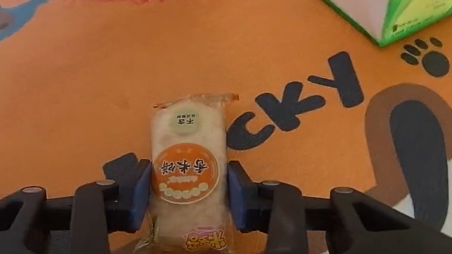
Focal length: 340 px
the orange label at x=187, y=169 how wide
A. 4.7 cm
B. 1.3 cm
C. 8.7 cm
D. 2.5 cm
D.
